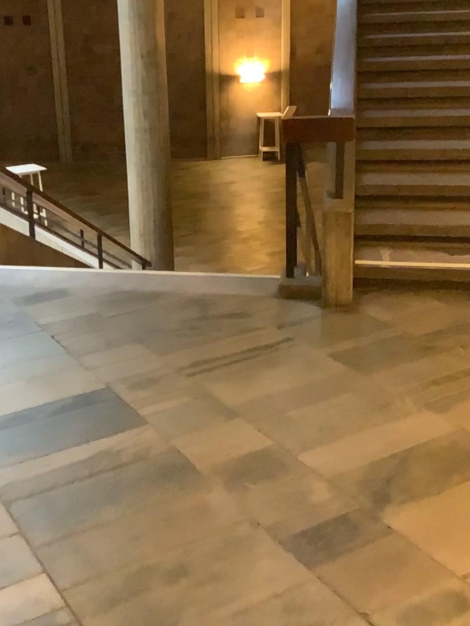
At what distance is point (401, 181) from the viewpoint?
4.97m

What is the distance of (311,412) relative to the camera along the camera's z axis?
3111 mm

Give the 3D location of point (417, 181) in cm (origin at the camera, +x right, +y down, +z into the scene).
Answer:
(107, -78, 494)

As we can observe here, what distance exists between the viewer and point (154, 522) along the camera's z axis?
2481mm

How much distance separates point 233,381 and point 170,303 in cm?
98

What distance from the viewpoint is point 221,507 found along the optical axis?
2.56m

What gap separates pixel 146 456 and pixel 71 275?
2.00 m

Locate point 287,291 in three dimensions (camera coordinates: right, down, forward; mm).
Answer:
(275, -115, 4390)

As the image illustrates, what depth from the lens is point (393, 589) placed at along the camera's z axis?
223cm

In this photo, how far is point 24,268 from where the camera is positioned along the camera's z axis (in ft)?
15.6

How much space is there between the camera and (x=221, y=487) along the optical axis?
2.66 meters

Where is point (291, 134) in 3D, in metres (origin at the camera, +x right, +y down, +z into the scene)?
(0.27, -0.83, 3.86)

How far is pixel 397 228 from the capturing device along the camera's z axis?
4.69 meters

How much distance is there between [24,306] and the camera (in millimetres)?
4146
